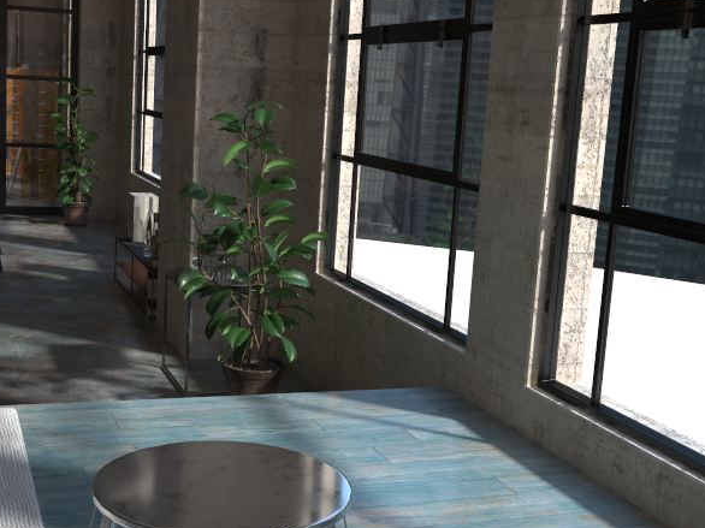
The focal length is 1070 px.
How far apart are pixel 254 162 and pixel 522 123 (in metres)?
2.68

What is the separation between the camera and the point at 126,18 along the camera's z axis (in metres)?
11.5

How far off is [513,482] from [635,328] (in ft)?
1.99

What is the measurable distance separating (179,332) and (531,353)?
312 centimetres

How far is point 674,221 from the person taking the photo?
124 inches

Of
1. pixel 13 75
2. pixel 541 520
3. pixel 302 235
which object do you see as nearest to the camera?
pixel 541 520

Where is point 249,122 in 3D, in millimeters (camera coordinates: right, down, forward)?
(-596, -820, 6155)

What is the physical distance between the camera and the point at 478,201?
4110 mm

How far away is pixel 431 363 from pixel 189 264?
7.07 ft

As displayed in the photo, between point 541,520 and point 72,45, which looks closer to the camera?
point 541,520

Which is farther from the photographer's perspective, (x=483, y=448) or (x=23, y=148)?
(x=23, y=148)

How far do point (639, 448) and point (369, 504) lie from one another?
2.70 ft

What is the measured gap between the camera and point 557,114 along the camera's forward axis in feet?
12.0

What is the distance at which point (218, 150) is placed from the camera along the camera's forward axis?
612 cm

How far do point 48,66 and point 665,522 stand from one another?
10.3m

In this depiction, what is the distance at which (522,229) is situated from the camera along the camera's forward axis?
3803 millimetres

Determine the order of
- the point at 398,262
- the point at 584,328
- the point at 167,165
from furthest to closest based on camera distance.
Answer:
the point at 167,165, the point at 398,262, the point at 584,328

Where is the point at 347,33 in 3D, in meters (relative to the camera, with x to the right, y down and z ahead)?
(-0.03, -1.21, 5.59)

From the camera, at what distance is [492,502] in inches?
124

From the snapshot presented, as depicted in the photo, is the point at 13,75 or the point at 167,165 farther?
the point at 13,75

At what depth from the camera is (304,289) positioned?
5427 millimetres

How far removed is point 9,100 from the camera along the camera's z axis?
11840 millimetres

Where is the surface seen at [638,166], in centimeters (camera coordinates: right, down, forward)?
(87, -30, 331)
